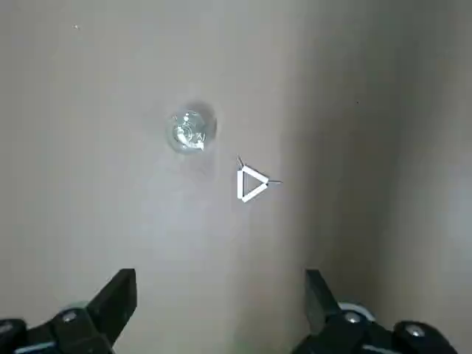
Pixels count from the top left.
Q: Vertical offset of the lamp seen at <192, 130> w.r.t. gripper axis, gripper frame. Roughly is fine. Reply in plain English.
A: The gripper's vertical error to the lamp seen at <192, 130>, expressed in its own frame, is 96 millimeters up.
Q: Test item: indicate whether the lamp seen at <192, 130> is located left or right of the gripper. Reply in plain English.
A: For alignment with the lamp seen at <192, 130>, the direction of travel is left.
